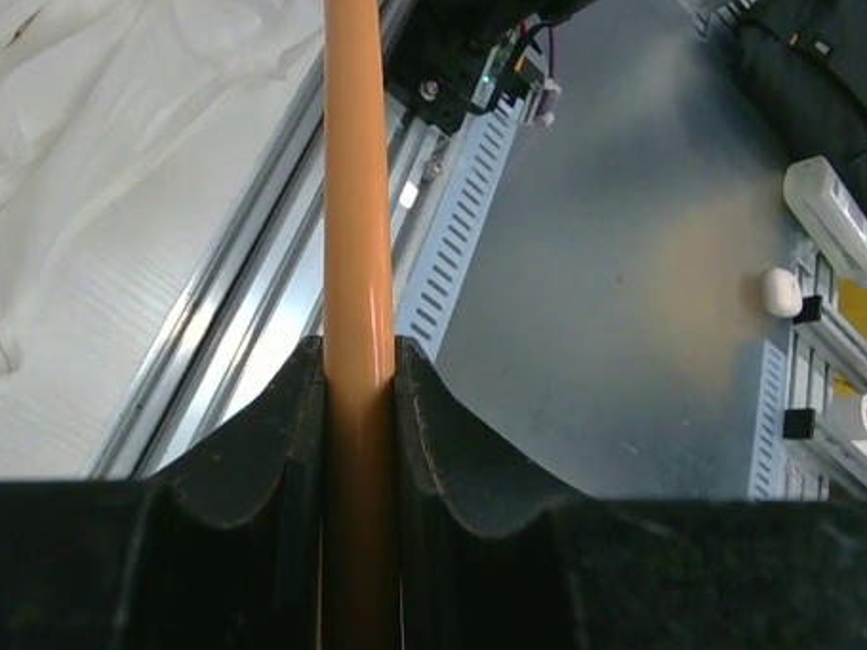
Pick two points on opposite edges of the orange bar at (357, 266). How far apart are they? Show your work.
Physical size ≈ 1.1 cm
Edge pixels: (324, 267), (389, 266)
Apparent size = √((389 − 324)² + (267 − 266)²) = 65 px
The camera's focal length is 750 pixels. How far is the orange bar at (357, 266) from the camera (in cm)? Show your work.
Distance from the camera = focal length × physical size / apparent size = 750 × 1.1 / 65 = 12.7 cm
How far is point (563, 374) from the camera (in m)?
0.526
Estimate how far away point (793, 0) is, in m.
0.744
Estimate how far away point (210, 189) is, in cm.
40.4
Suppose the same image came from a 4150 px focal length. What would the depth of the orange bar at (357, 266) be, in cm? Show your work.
Distance from the camera = focal length × physical size / apparent size = 4150 × 1.1 / 65 = 70.2 cm
